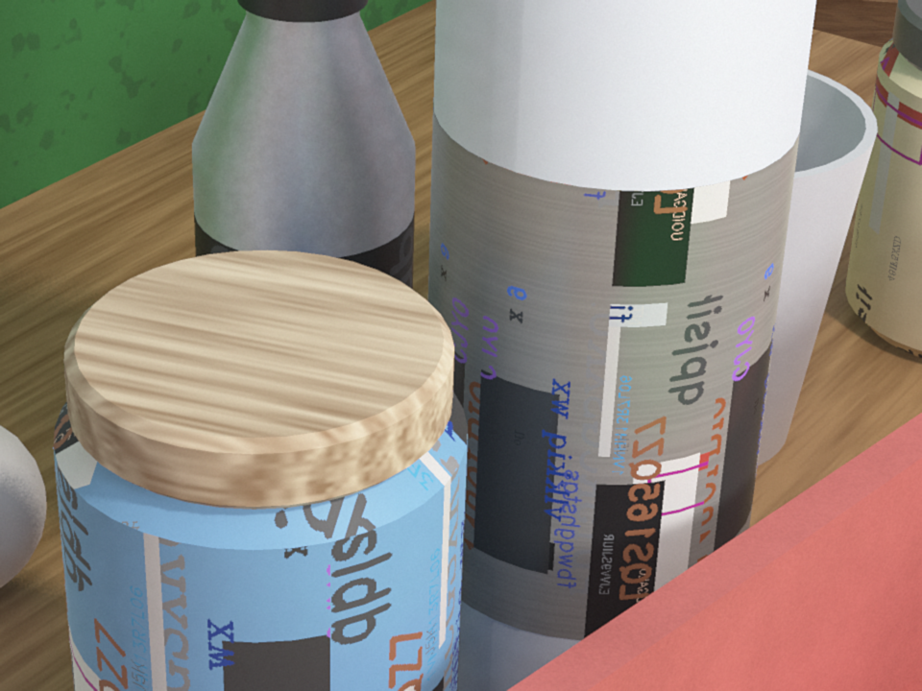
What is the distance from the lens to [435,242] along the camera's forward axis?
43.0 centimetres

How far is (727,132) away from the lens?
1.287 feet

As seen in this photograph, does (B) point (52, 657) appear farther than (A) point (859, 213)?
No

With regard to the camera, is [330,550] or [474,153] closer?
[330,550]

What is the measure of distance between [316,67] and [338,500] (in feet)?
0.439

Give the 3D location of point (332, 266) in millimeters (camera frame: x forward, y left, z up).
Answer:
(404, 25, 16)

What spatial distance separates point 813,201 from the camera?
0.526 meters

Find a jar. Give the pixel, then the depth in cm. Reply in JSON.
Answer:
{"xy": [261, 481], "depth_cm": 35.3}

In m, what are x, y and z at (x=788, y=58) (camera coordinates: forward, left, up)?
(0.396, -0.063, 0.056)

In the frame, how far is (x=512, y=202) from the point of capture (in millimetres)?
402

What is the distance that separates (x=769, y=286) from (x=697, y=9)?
0.240ft

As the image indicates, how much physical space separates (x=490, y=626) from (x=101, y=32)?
1.113 feet

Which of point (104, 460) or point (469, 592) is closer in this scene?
point (104, 460)

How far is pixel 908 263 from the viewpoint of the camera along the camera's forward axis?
619 mm

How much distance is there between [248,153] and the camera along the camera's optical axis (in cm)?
46.5

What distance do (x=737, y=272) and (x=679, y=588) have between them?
0.065 meters

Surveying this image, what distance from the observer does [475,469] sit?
0.439m

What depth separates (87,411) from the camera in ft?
1.191
